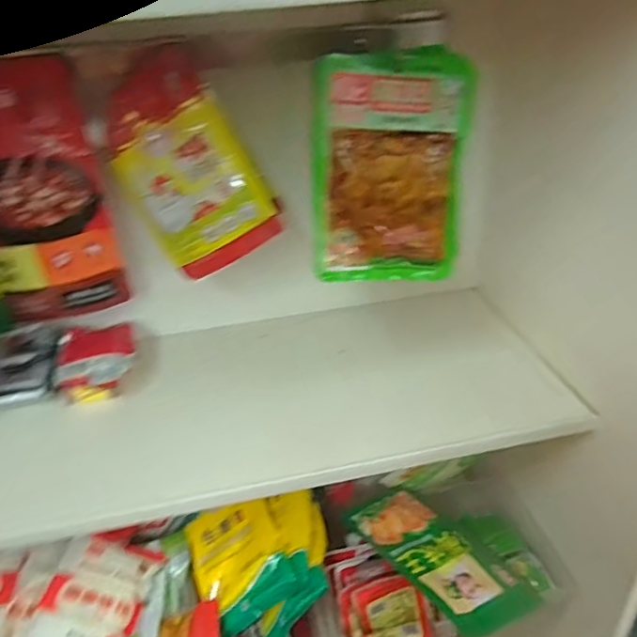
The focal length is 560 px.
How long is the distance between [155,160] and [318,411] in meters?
0.352

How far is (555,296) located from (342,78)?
342 mm

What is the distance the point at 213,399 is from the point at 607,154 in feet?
1.667

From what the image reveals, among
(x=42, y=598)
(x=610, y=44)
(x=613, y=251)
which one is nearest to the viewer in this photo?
(x=610, y=44)

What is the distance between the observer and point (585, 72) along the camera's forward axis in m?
0.537

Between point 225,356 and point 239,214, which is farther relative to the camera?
point 225,356

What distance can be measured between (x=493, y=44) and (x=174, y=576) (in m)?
0.712

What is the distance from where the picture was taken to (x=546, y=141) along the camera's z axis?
0.599 metres

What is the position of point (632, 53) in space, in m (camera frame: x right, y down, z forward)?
(0.277, -0.234, 0.493)

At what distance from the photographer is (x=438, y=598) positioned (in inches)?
23.60

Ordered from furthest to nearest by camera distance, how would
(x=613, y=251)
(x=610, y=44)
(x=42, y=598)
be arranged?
(x=42, y=598) > (x=613, y=251) > (x=610, y=44)

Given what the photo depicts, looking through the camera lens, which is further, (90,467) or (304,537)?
(304,537)

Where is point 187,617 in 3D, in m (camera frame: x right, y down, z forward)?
(-0.156, 0.356, 0.665)

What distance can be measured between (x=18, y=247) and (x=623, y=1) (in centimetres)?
63.4

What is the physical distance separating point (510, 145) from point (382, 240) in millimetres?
224

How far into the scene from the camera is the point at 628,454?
1.878 ft

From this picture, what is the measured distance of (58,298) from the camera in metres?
0.662

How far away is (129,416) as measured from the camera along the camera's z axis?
0.651 m

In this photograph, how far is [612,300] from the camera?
0.580 m

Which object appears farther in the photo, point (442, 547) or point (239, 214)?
point (442, 547)

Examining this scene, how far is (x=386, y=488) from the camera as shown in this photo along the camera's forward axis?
79.6 cm

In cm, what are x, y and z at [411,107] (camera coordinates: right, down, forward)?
(8.4, -18.9, 50.1)

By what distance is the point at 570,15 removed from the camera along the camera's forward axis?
1.713 ft
